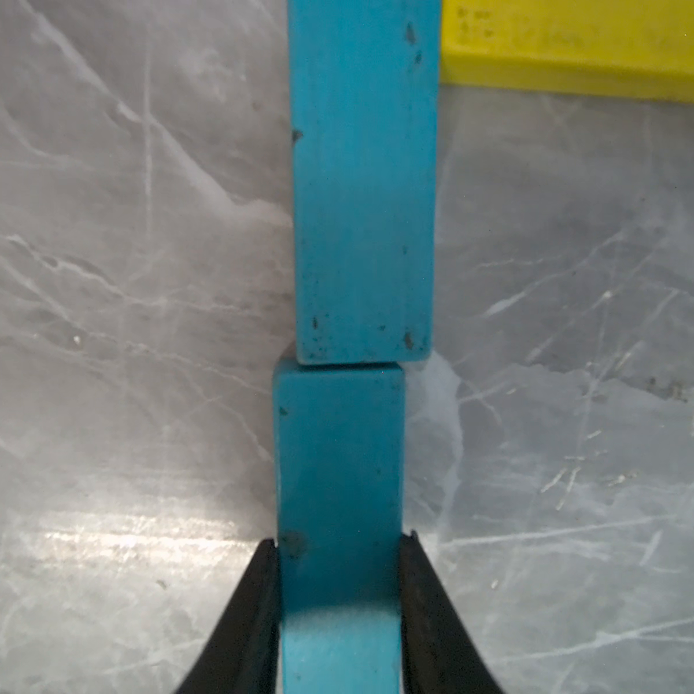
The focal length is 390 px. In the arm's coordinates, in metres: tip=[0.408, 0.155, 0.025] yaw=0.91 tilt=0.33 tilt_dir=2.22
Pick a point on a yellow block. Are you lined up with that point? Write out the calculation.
Yellow block: pixel (639, 47)
Where the gripper would land: (344, 561)
Gap right in the image: about 0.061 m
Gap up in the image: about 0.108 m
Image right, in the arm's axes = (cos(yaw), sin(yaw)) = (cos(0.91), sin(0.91)) = (0.614, 0.790)
Image up, in the arm's axes = (-sin(yaw), cos(yaw)) = (-0.790, 0.614)
Move = gap right * image right + gap up * image up = 0.061 * (0.614, 0.790) + 0.108 * (-0.790, 0.614) = (-0.048, 0.115) m
Target = tip + move = (0.408, 0.155) + (-0.048, 0.115) = (0.360, 0.270) m
Distance to move = sqrt((-0.048)^2 + 0.115^2) = 0.125 m
Lined up (within 0.02 m)? 0.125 >= 0.02, so no
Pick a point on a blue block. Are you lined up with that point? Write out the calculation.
Blue block: pixel (339, 469)
Where the gripper would land: (344, 561)
Gap right in the image: about -0.002 m
Gap up in the image: about 0.025 m
Image right, in the arm's axes = (cos(yaw), sin(yaw)) = (cos(0.91), sin(0.91)) = (0.614, 0.790)
Image up, in the arm's axes = (-sin(yaw), cos(yaw)) = (-0.790, 0.614)
Move = gap right * image right + gap up * image up = -0.002 * (0.614, 0.790) + 0.025 * (-0.790, 0.614) = (-0.021, 0.014) m
Target = tip + move = (0.408, 0.155) + (-0.021, 0.014) = (0.387, 0.169) m
Distance to move = sqrt((-0.021)^2 + 0.014^2) = 0.025 m
Lined up (within 0.02 m)? 0.025 >= 0.02, so no
